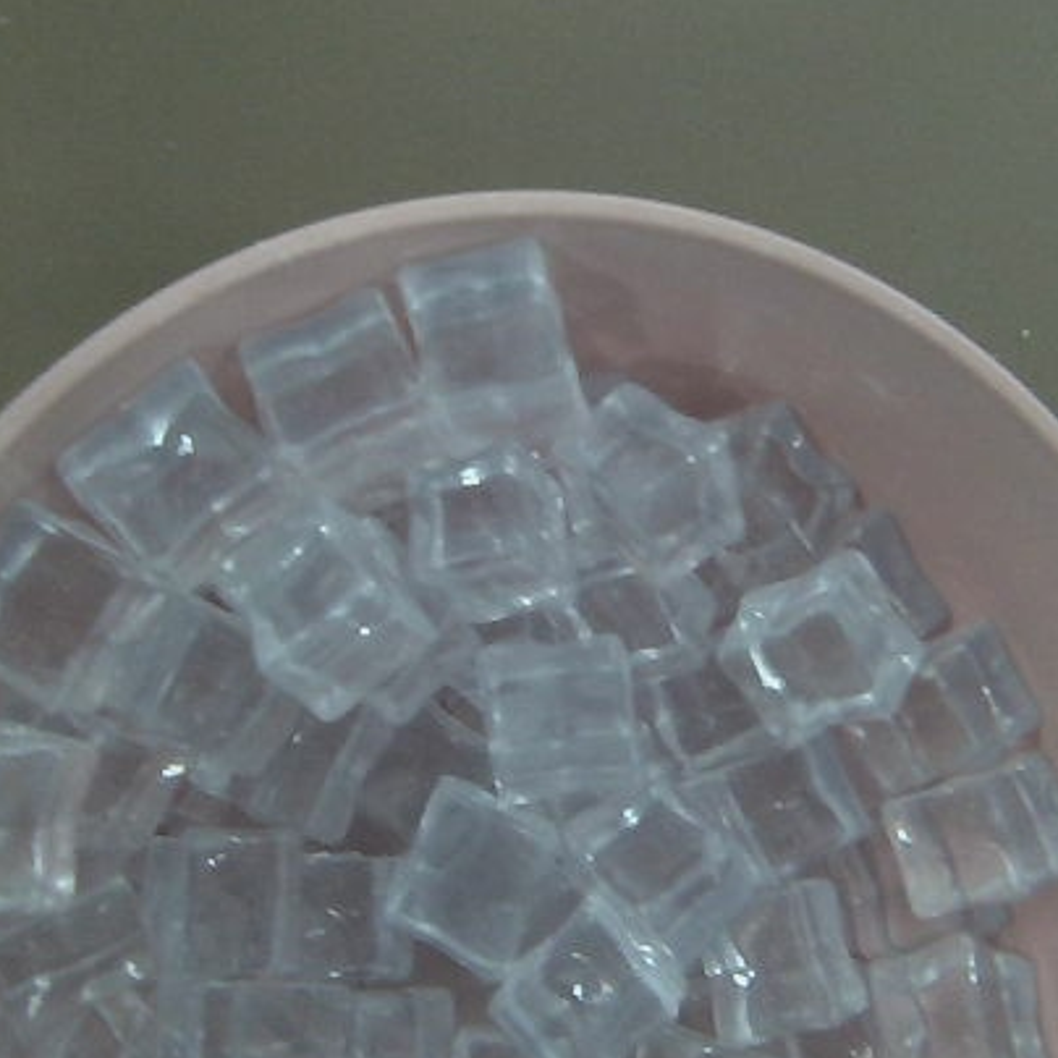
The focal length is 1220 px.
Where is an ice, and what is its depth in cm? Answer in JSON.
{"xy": [980, 839], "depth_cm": 21.9}
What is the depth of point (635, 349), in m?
0.202
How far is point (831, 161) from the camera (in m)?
0.278
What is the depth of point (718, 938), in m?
0.213
